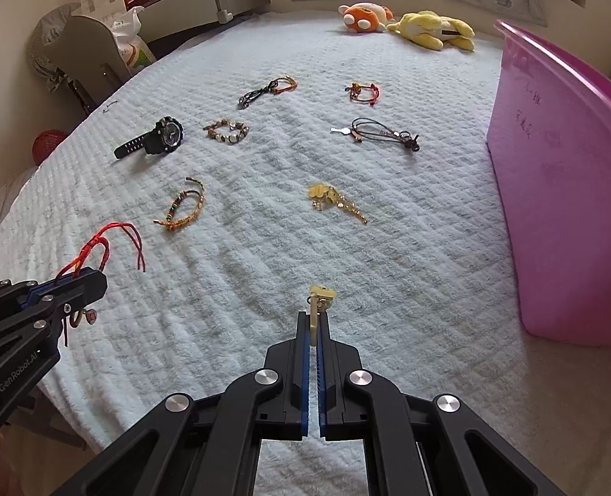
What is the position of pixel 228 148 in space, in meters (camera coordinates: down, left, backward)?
(-0.135, 0.104, -0.352)

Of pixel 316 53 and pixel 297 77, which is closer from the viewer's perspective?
pixel 297 77

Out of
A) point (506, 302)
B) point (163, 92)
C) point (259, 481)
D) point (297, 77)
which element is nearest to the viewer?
point (259, 481)

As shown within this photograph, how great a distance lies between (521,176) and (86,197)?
0.58 meters

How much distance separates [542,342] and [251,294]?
264 mm

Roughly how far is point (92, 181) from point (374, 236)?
0.46 metres

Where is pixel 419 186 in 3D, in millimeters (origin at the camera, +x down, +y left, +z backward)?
(-67, -122, -279)

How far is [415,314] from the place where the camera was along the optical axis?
0.21m

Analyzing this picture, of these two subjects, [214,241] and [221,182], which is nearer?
[214,241]

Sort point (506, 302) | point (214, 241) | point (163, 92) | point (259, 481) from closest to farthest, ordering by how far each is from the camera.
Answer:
point (259, 481)
point (506, 302)
point (214, 241)
point (163, 92)

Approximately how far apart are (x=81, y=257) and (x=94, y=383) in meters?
0.14

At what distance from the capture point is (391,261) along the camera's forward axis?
0.23 meters

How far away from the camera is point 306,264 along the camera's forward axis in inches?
9.39

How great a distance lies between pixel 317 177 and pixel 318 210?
0.163ft

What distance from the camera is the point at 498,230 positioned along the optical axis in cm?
23.8

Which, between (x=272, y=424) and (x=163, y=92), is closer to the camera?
(x=272, y=424)

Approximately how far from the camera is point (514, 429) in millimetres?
136

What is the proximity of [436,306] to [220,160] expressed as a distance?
0.972 feet

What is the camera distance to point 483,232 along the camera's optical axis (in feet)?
0.79

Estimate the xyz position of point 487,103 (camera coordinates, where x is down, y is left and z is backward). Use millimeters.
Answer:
(-278, -340, -394)

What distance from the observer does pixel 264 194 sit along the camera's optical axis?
0.954 ft

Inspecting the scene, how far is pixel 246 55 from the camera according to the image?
23.22 inches

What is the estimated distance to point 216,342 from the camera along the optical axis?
0.21 metres
